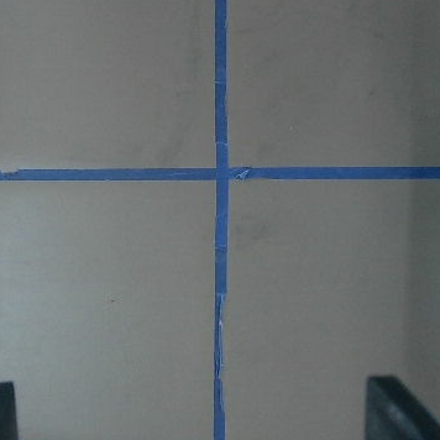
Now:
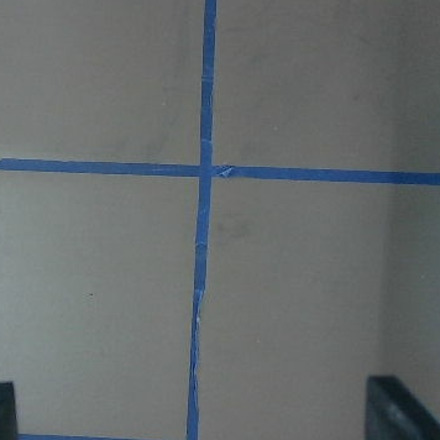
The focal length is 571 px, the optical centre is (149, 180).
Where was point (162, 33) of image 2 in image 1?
[173, 38]
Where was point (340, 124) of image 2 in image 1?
[357, 121]
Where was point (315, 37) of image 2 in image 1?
[328, 35]
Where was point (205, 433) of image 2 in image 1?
[232, 436]
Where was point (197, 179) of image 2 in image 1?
[214, 182]
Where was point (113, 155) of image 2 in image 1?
[129, 161]
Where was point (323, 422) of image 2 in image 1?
[351, 422]
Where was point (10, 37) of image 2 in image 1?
[22, 48]
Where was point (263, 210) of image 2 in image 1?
[282, 211]
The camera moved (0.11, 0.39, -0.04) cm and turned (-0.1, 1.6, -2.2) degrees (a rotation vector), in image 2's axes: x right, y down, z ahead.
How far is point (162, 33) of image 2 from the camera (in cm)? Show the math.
In image 1: (173, 38)
Lens distortion: small
Without the rotation = (173, 38) rotated by (0.1, -1.6, 2.2) degrees = (163, 38)
Shift in y = 38 - 33 = 5 px, too small to triangulate
Estimated depth ~ 48.6 cm
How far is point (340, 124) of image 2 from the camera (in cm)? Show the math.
In image 1: (357, 121)
Lens distortion: small
Without the rotation = (357, 121) rotated by (0.1, -1.6, 2.2) degrees = (341, 128)
Shift in y = 128 - 124 = 4 px, too small to triangulate
Estimated depth ~ 48.4 cm
